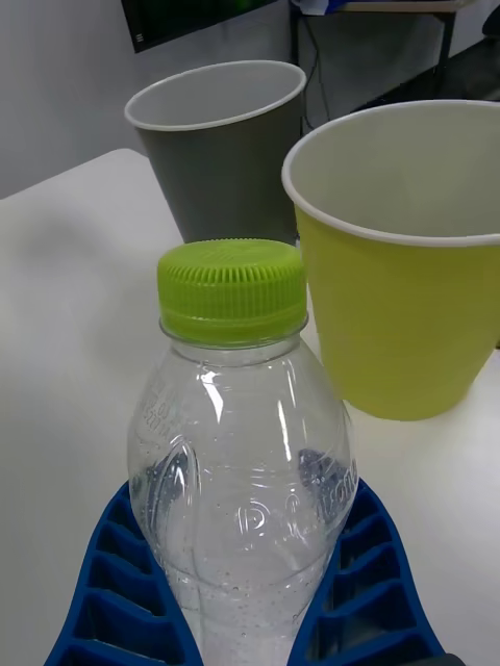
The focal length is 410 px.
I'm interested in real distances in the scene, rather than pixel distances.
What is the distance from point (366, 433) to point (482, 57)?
3601 mm

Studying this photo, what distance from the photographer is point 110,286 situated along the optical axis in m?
0.63

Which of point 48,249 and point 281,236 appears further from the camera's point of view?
point 48,249

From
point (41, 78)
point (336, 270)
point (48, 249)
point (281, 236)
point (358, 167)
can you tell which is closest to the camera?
point (336, 270)

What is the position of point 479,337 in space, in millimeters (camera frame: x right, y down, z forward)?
(174, 1, 303)

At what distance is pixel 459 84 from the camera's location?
2596 mm

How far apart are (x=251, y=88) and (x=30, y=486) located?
0.55 m

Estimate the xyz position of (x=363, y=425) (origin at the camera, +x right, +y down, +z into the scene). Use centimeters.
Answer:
(11.8, 8.9, 41.2)

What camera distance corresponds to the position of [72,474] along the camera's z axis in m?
0.42

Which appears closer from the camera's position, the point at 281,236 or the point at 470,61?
the point at 281,236

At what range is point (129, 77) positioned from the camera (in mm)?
1783

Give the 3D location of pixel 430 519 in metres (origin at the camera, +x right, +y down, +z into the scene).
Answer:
(0.156, 0.155, 0.343)

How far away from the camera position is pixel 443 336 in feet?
0.96

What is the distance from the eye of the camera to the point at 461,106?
0.34m

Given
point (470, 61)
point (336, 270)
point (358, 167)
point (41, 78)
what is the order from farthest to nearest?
point (470, 61)
point (41, 78)
point (358, 167)
point (336, 270)

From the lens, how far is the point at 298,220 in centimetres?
30.4

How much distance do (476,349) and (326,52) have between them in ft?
8.95

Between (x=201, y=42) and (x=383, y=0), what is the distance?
2.673 feet

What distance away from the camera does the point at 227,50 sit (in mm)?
2016

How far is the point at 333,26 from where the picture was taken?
7.714 ft

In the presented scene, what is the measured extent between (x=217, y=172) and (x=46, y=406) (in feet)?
1.10

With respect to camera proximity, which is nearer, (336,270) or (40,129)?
(336,270)

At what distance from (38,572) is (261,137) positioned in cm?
46.1
